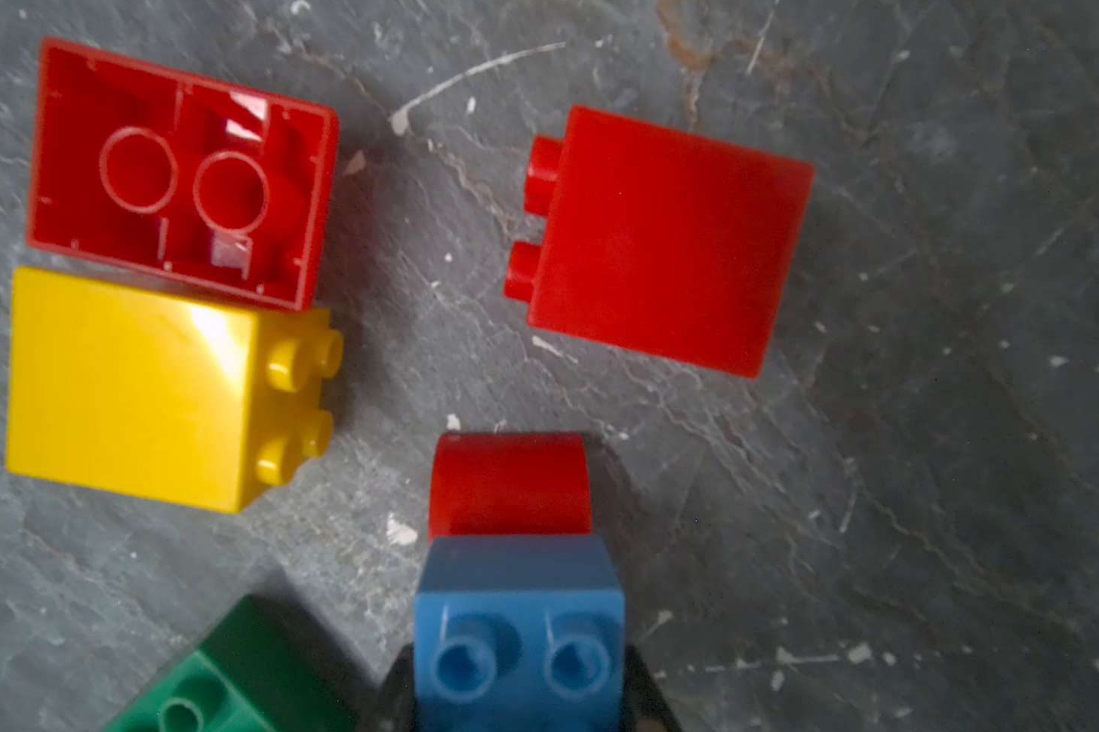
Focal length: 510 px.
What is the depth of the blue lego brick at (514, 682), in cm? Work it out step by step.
Actual span: about 3.0 cm
Edge pixels: (415, 682), (622, 682)
Span in pixels = 622 - 415 = 207 px
Distance from the camera = focal length * actual span / span in pixels = 510 * 3.0 / 207 = 7.4 cm
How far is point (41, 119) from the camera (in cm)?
8.2
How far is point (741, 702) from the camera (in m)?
0.124
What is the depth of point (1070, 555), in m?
0.119
